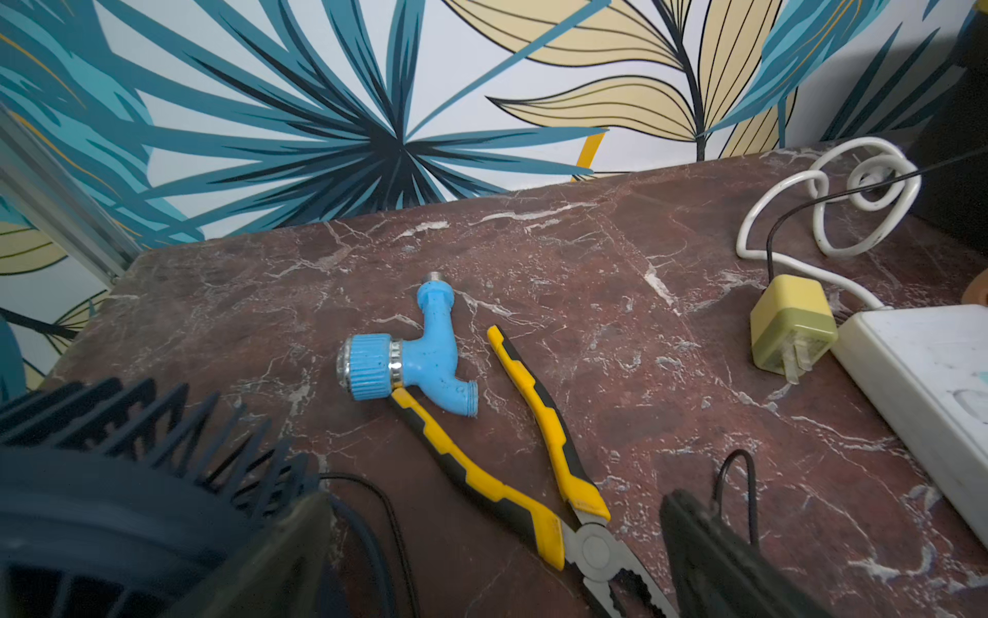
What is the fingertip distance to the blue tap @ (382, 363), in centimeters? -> 12.8 cm
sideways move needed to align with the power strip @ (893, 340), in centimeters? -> right 22.7 cm
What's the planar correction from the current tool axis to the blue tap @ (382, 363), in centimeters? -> left 6.5 cm, down 3.1 cm
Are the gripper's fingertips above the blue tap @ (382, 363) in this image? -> no
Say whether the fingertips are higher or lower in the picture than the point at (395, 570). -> higher
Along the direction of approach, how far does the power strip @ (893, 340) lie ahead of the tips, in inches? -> 4.1 in
